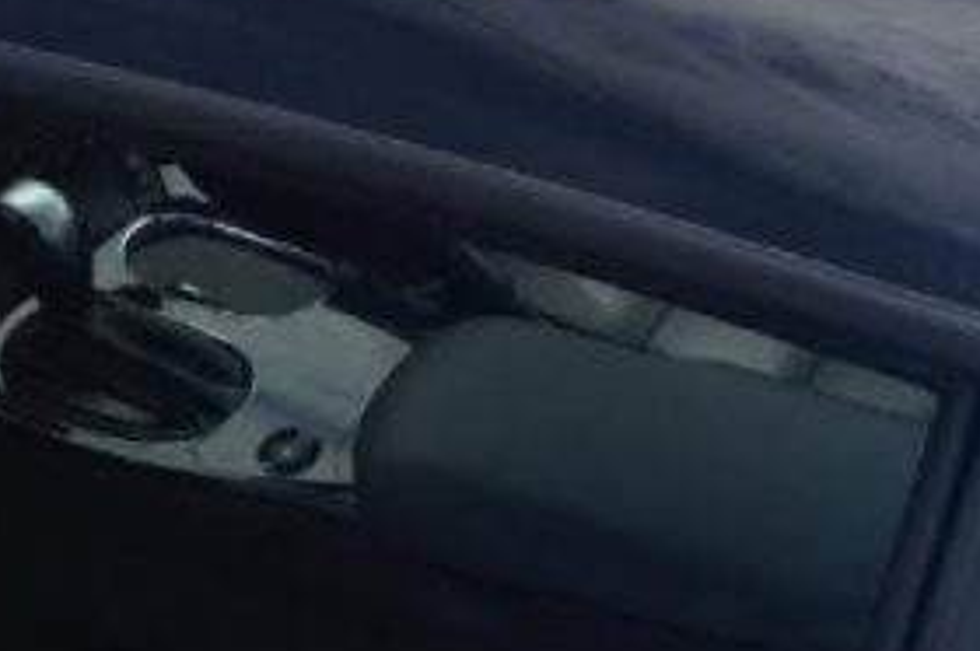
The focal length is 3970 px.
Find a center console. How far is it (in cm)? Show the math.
Pixel: (180, 344)
Opposite edges: (22, 302), (372, 400)
Apparent size = sqrt((372 - 22)**2 + (400 - 302)**2) = 363 px
Physical size ~ 21.4 cm
Depth = focal length * physical size / apparent size = 3970 * 21.4 / 363 = 234.0 cm
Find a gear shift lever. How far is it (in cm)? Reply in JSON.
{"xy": [103, 334], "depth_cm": 236.1}
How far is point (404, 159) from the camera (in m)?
1.692
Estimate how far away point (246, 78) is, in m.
1.723
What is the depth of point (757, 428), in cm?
188.6
